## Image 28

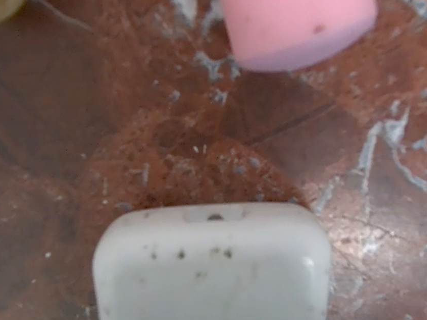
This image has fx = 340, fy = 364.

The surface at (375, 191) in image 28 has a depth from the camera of 8.6 cm.
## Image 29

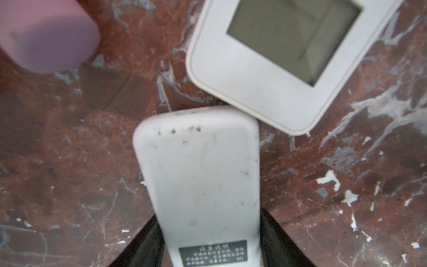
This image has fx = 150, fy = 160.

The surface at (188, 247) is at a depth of 8.0 cm.
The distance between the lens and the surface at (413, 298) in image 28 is 9.5 cm.
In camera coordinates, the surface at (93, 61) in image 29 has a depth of 6.4 cm.
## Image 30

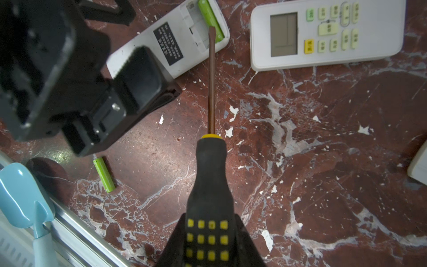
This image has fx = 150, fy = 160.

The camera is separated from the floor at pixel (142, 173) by 19.4 cm.
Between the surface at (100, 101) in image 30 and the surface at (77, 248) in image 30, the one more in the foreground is the surface at (100, 101) in image 30.
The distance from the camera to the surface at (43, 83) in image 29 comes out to 6.7 cm.
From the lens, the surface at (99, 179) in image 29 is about 8.5 cm away.
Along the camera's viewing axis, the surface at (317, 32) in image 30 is 13.9 cm out.
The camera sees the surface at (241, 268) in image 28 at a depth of 7.3 cm.
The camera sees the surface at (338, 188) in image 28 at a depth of 8.6 cm.
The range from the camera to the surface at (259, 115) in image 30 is 17.0 cm.
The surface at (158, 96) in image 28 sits 7.9 cm from the camera.
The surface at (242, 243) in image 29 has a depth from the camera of 7.9 cm.
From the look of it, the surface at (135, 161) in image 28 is 8.4 cm from the camera.
